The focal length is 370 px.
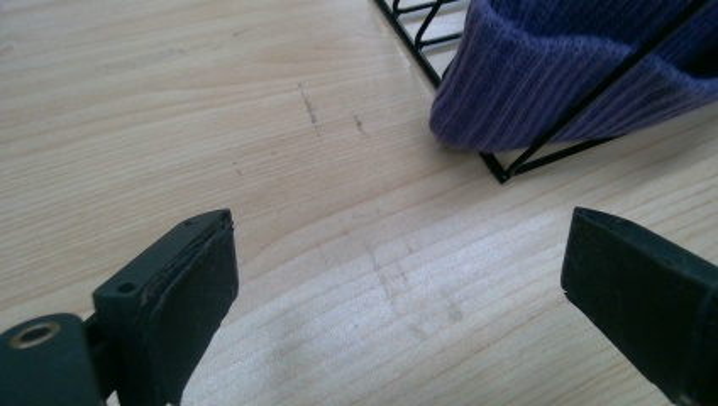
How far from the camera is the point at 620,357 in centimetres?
13.9

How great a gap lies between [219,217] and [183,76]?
0.153 meters

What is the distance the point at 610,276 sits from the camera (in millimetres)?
80

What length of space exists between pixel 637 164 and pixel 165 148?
23.4 centimetres

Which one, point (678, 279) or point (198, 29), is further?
point (198, 29)

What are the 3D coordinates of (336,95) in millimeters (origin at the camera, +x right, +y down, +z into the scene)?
(-13, -58, 199)

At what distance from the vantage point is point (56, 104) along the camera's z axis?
19.4 centimetres

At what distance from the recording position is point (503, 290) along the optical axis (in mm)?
151

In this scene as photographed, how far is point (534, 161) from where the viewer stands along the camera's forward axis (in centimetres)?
17.9

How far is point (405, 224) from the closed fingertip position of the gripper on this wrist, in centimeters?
5.2

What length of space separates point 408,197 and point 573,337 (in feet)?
0.284

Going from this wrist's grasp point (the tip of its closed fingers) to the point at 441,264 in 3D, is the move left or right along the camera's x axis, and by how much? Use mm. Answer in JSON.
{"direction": "right", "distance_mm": 25}

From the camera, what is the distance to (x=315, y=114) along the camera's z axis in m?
0.193

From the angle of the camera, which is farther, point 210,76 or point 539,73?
point 210,76

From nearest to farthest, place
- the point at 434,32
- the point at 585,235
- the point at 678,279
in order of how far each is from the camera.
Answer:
1. the point at 678,279
2. the point at 585,235
3. the point at 434,32

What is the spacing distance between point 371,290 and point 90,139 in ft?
0.526

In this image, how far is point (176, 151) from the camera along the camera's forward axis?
182 millimetres

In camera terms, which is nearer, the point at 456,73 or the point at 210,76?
the point at 456,73

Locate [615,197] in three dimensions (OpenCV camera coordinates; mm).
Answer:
(120, -3, 171)

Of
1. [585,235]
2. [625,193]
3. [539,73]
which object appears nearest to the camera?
[585,235]

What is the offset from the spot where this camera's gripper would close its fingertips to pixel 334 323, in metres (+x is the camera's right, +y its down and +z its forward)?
(-0.019, 0.040, 0.032)

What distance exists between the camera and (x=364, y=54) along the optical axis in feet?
0.701

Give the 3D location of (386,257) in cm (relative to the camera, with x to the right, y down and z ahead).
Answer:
(1.2, 2.3, 15.7)

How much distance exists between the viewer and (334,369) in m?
0.138

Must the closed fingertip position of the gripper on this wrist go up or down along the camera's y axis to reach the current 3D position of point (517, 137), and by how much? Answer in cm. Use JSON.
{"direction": "up", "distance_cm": 3.6}

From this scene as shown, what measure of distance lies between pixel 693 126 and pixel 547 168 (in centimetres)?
8.6

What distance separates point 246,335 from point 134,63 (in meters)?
0.170
